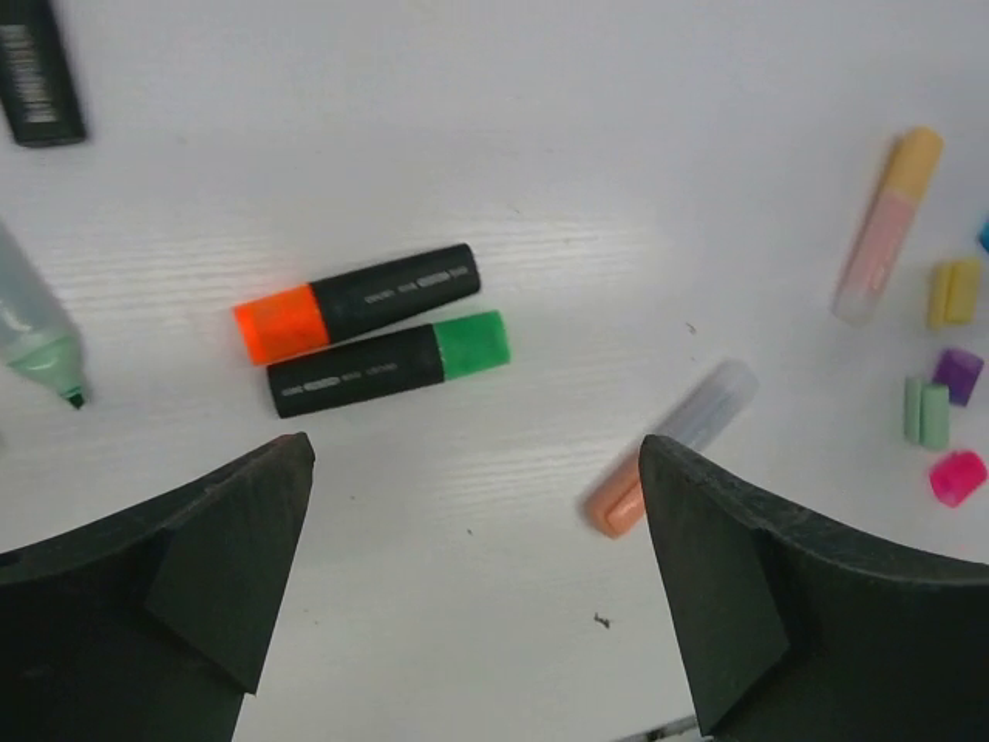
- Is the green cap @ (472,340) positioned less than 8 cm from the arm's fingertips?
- nope
